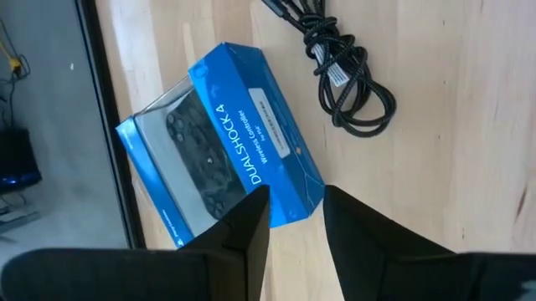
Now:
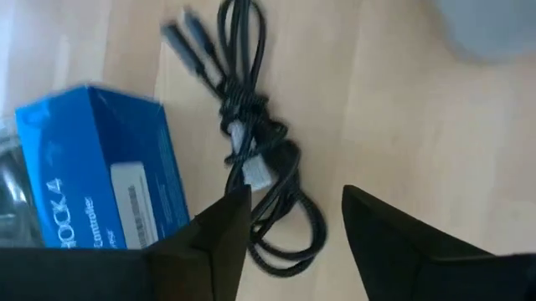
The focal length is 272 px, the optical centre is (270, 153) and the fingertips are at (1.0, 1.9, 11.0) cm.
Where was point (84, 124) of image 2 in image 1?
[228, 68]
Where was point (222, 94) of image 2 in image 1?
[303, 28]
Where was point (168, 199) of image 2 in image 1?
[281, 110]
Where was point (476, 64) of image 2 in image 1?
out of view
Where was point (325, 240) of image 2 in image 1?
[395, 108]
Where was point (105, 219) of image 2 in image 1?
[253, 121]
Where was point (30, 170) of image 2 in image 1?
[204, 103]
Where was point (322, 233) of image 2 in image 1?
[392, 105]
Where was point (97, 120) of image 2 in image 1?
[234, 63]
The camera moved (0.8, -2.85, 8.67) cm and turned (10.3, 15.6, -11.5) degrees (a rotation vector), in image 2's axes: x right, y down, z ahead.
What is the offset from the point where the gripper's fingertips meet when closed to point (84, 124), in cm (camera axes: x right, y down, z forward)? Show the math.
Same point in image 1: (228, 68)
Lens distortion: small
Corrected for the turn = (228, 68) rotated by (-10.3, -15.6, 11.5) degrees = (165, 101)
Shift in x = 165 - 84 = 81 px
Pixels from centre = 165 - 270 = -105 px
Depth = (focal length * move right - pixels from centre * move ahead) / shift = (272 * 0.8 - (-105) * 8.67) / 81 = (217.6 - (-910.35)) / 81 = 1127.95 / 81 = 13.9 cm
Right of the camera = (x - centre x) * depth / focal length = (84 - 270) * 13.9 / 272 = -9.5 cm
Down from the camera = (y - centre y) * depth / focal length = (124 - 153) * 13.9 / 272 = -1.5 cm
From the fingertips = (right, down, depth) - fingertips = (-9.5, -1.5, 13.9) - (1.0, 1.9, 11.0) = (-10.5, -3.4, 2.9) cm
Between the fingers? no
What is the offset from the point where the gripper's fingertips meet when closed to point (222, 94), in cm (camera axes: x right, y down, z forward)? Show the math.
Same point in image 1: (303, 28)
Lens distortion: small
Corrected for the turn = (303, 28) rotated by (-10.3, -15.6, 11.5) degrees = (247, 85)
Shift in x = 247 - 222 = 25 px
Pixels from centre = 247 - 270 = -23 px
Depth = (focal length * move right - pixels from centre * move ahead) / shift = (272 * 0.8 - (-23) * 8.67) / 25 = (217.6 - (-199.41)) / 25 = 417.01 / 25 = 16.7 cm
Right of the camera = (x - centre x) * depth / focal length = (222 - 270) * 16.7 / 272 = -2.9 cm
Down from the camera = (y - centre y) * depth / focal length = (94 - 153) * 16.7 / 272 = -3.6 cm
From the fingertips = (right, down, depth) - fingertips = (-2.9, -3.6, 16.7) - (1.0, 1.9, 11.0) = (-3.9, -5.5, 5.7) cm
Between the fingers? no
